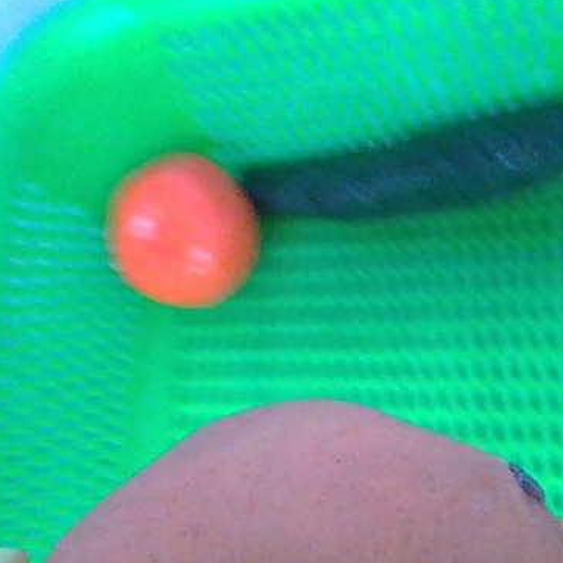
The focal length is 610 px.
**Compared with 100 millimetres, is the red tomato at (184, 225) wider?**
No

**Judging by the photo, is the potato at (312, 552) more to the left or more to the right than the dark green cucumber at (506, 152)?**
Left

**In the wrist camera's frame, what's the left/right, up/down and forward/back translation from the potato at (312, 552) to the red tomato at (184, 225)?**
35 millimetres to the left; 64 millimetres up; 166 millimetres forward

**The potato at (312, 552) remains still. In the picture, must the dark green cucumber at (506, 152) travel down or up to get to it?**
Down

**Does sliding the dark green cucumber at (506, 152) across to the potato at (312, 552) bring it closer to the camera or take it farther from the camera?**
Closer

